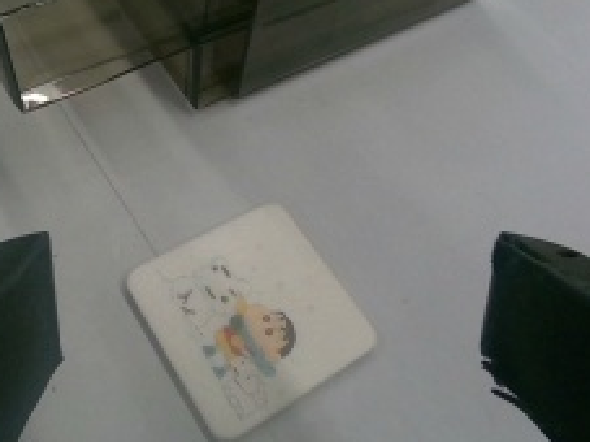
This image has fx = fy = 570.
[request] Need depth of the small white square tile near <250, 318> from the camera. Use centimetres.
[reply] 16.8 centimetres.
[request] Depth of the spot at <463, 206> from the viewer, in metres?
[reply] 0.208 metres.
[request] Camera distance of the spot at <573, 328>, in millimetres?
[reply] 83 millimetres.
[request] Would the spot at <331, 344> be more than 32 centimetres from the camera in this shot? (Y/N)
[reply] N.
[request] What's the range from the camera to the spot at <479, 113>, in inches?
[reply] 9.1 inches.
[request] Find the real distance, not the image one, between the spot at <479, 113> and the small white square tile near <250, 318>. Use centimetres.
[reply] 12.7 centimetres.
